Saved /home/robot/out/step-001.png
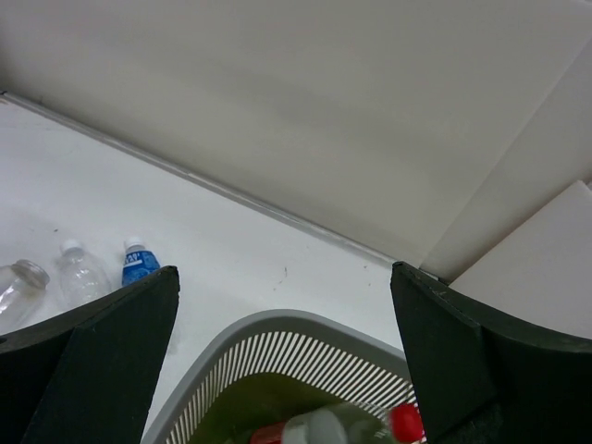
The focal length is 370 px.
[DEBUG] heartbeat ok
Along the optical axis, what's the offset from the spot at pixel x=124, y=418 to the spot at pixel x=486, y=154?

53.3 centimeters

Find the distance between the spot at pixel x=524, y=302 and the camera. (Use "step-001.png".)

57.2 centimeters

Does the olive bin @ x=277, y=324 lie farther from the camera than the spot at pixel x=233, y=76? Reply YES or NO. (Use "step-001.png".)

NO

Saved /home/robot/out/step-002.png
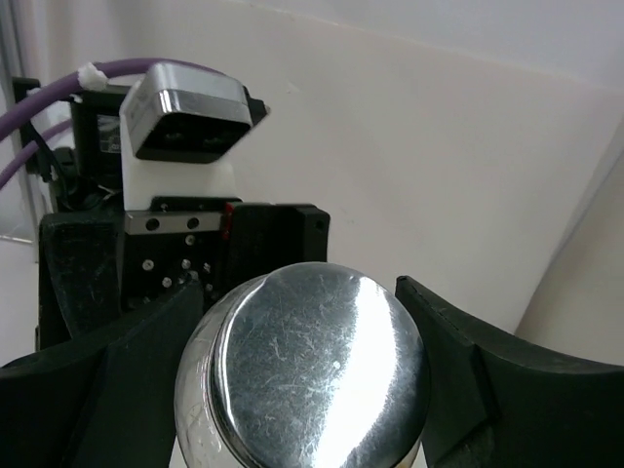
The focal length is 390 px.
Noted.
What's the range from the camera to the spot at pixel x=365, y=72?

64.7 centimeters

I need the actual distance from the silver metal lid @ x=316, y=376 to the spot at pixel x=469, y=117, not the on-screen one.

69.1 centimeters

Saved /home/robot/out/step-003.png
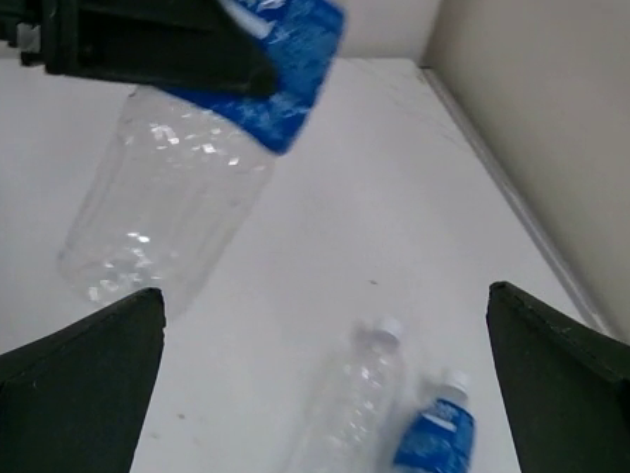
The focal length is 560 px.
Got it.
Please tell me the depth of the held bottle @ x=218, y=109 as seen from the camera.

23.1 centimeters

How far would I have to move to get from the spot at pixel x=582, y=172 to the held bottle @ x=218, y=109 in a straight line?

63.1 centimeters

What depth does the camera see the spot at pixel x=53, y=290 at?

55.9 centimeters

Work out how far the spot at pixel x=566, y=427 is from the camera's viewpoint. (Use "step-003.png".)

9.6 centimeters

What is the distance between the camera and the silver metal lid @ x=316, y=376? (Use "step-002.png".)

9.8 centimeters

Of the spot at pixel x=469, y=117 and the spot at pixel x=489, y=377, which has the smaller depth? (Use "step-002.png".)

The spot at pixel x=489, y=377

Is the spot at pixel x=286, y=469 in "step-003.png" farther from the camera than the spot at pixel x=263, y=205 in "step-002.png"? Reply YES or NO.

YES

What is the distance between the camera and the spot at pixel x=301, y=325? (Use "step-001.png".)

30.9 centimeters

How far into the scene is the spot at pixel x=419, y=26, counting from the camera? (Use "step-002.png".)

61.5 centimeters

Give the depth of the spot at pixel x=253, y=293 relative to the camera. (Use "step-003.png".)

60.1 centimeters

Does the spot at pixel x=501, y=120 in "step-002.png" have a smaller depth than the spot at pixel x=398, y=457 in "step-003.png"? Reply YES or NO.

NO

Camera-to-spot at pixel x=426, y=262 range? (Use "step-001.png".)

82.1 centimeters

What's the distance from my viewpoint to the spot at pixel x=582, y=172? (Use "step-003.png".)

72.1 centimeters

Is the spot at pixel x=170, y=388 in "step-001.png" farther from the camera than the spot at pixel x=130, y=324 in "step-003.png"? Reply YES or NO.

YES

